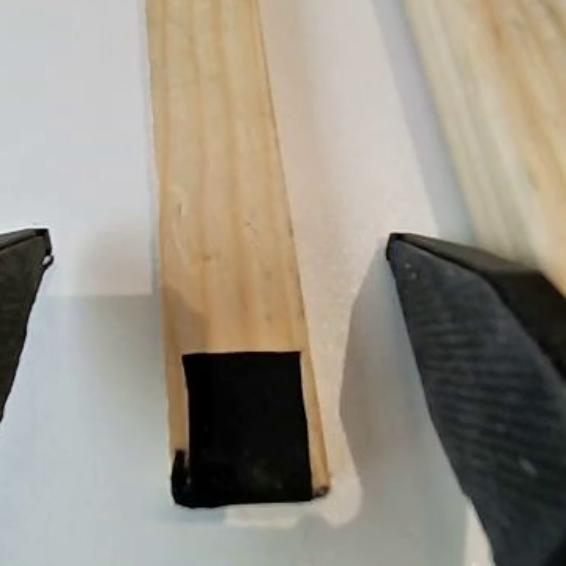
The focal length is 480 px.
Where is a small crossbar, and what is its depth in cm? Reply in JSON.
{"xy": [226, 237], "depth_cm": 9.6}
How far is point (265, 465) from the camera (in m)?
0.08
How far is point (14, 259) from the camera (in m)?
0.08
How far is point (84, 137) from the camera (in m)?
0.12
